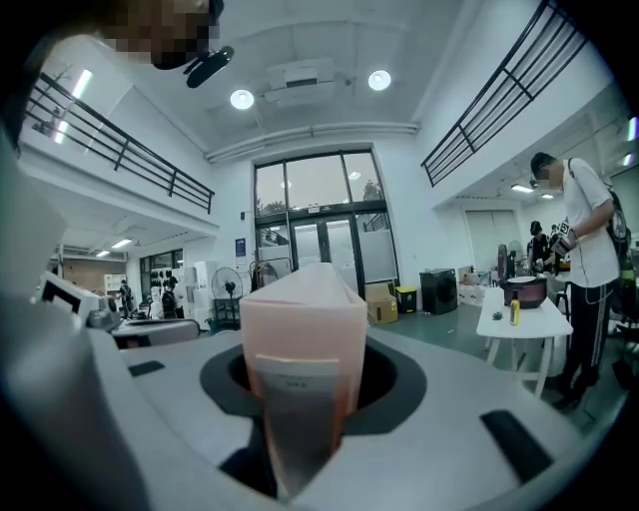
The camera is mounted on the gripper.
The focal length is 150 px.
[INFO] point (289, 149) camera range (meters): 3.44
[INFO] closer to viewer point (254, 164) vs the grey label at (290, 375): grey label at (290, 375)
[INFO] which farther point (454, 297) or point (225, 205): point (225, 205)
[INFO] point (229, 174) depth estimate (meters): 3.51
[INFO] depth to point (390, 123) (meters): 2.90
[INFO] point (328, 140) z distance from camera (meters): 3.39
